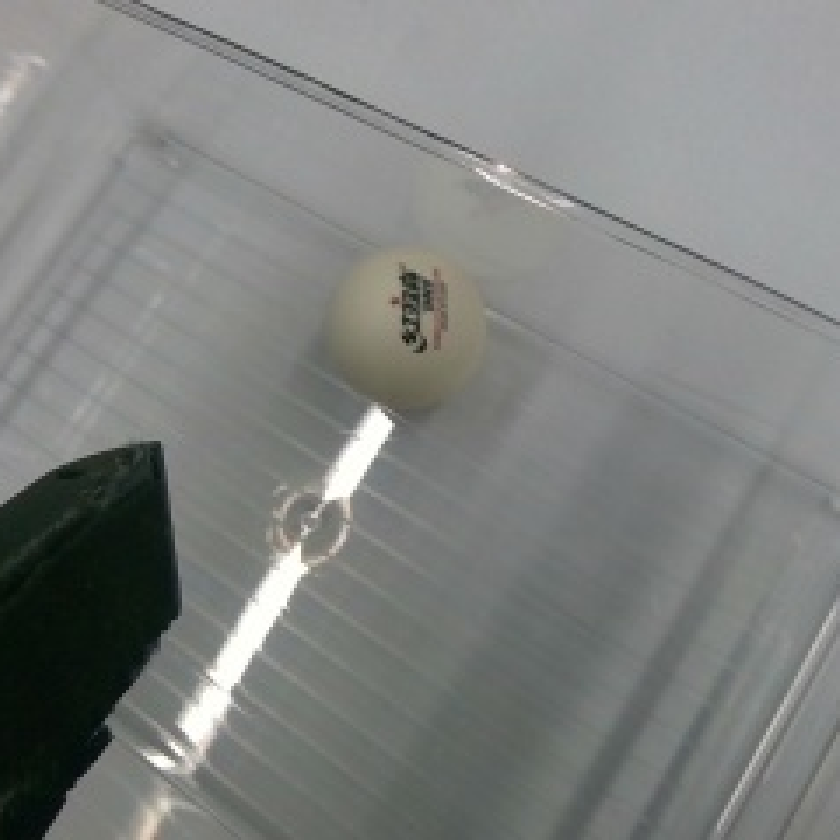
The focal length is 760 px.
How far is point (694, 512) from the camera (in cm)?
19.8
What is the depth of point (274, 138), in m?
0.24
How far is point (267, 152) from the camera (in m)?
0.24
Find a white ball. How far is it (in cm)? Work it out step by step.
Position in the image: (404, 323)
Opposite edges: (352, 273), (461, 382)
Span in the image = √((461 - 352)² + (382 - 273)²) = 154 px
Physical span ≈ 3.7 cm
Distance = focal length · physical span / span in the image = 760 · 3.7 / 154 = 18.3 cm
